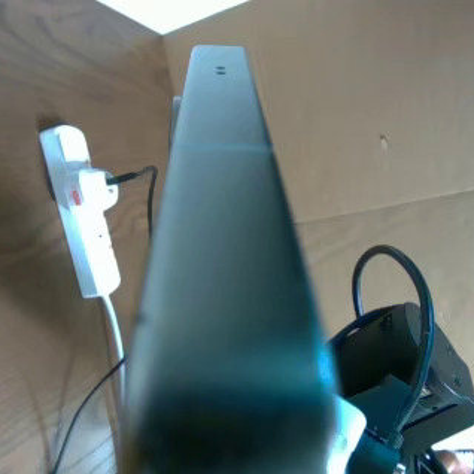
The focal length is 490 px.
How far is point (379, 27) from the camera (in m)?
0.79
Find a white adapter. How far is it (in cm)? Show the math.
Position in the image: (87, 196)
Endpoints: (66, 125), (114, 290)
Span in pixels = sqrt((114 - 66)**2 + (290 - 125)**2) = 172 px
Physical span ~ 20.4 cm
Distance = focal length * physical span / span in pixels = 490 * 20.4 / 172 = 58.1 cm
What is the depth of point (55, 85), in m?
0.60
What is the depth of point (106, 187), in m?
0.56
